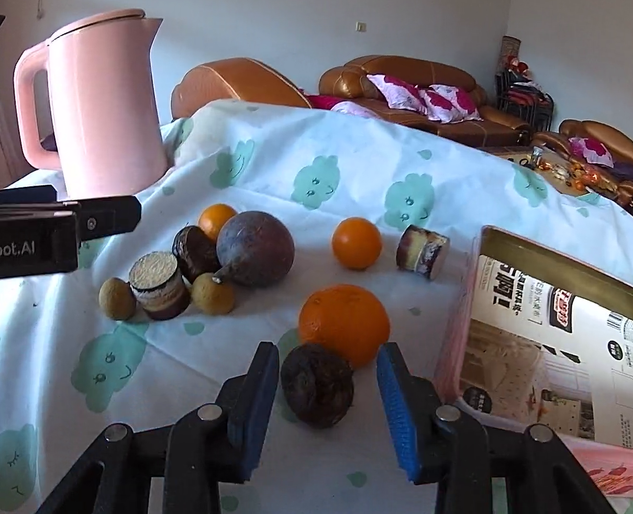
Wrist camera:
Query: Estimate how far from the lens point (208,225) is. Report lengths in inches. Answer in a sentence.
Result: The z-distance from the camera to point (208,225) is 9.0 in.
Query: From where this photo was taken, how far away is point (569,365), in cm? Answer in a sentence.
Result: Seen from the camera, point (569,365) lies at a depth of 15.8 cm.
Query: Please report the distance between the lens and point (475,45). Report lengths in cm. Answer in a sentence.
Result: The depth of point (475,45) is 293.4 cm.
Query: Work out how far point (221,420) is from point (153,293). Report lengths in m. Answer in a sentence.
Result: From point (221,420) to point (153,293) it is 0.123 m.
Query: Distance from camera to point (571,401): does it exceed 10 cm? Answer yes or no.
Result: Yes
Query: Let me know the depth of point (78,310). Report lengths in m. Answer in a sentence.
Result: In this image, the depth of point (78,310) is roughly 0.175 m.
